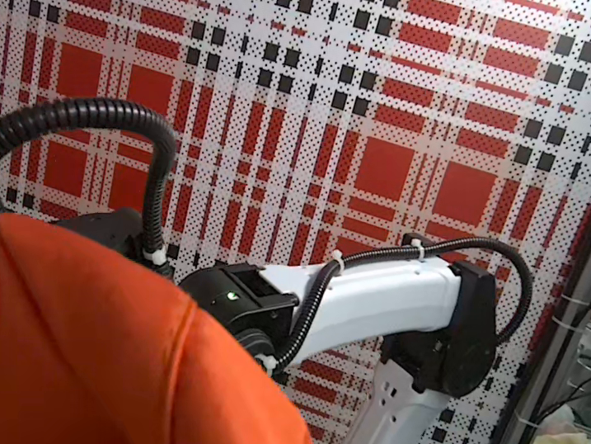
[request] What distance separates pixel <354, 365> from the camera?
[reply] 85.6cm
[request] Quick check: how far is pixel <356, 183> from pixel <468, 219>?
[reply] 16.2cm
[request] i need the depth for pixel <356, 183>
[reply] 80.4cm
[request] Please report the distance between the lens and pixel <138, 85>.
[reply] 82.1cm
